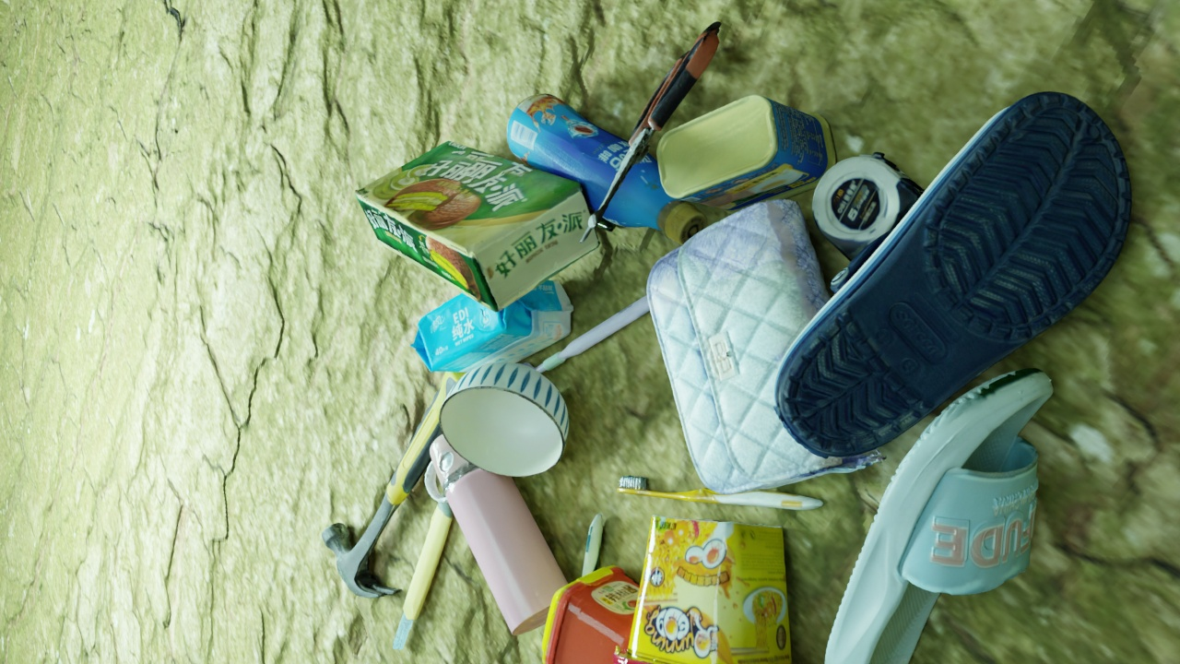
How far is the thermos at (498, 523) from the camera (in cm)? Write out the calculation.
Edge pixels: (441, 435), (538, 627)
True size parallel to the image plane ≈ 20.4 cm
Apparent size = √((538 − 441)² + (627 − 435)²) = 215 px
Focal length ≈ 850 px
Distance = focal length × true size ÷ apparent size = 850 × 20.4 ÷ 215 = 80.7 cm
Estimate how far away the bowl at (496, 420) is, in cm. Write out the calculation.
Edge pixels: (439, 421), (569, 421)
True size parallel to the image plane ≈ 11.9 cm
Apparent size = 569 − 439 = 130 px
Distance = focal length × true size ÷ apparent size = 850 × 11.9 ÷ 130 = 77.8 cm
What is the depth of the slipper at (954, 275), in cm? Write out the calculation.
Edge pixels: (1111, 130), (806, 448)
True size parallel to the image plane ≈ 27.1 cm
Apparent size = √((1111 − 806)² + (448 − 130)²) = 441 px
Distance = focal length × true size ÷ apparent size = 850 × 27.1 ÷ 441 = 52.2 cm
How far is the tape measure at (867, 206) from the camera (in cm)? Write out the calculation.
Edge pixels: (892, 163), (826, 238)
True size parallel to the image plane ≈ 6.9 cm
Apparent size = √((892 − 826)² + (238 − 163)²) = 100 px
Distance = focal length × true size ÷ apparent size = 850 × 6.9 ÷ 100 = 58.6 cm
